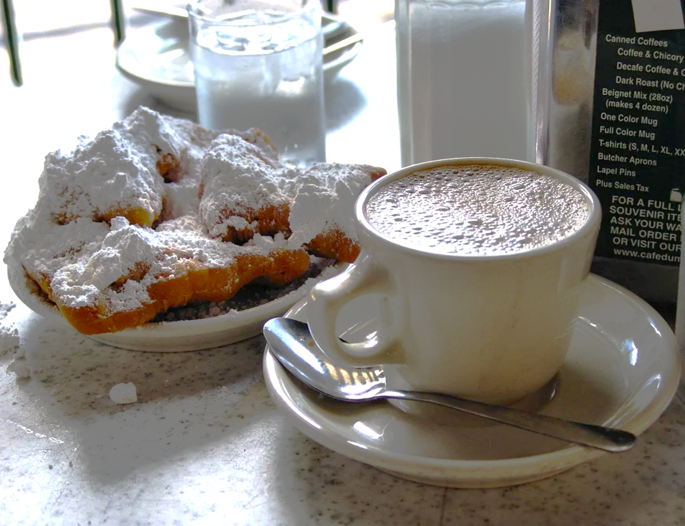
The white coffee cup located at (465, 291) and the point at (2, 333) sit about 8.8 inches from each other.
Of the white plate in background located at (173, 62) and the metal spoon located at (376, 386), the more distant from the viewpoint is the white plate in background.
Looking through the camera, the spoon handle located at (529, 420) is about 16.0 inches away.
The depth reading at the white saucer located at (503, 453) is 16.3 inches.
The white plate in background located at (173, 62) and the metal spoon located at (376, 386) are 15.9 inches apart.
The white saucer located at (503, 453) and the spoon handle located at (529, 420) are 0.7 inches apart.
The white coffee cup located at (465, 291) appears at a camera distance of 15.8 inches.
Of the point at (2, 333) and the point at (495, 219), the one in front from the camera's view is the point at (495, 219).
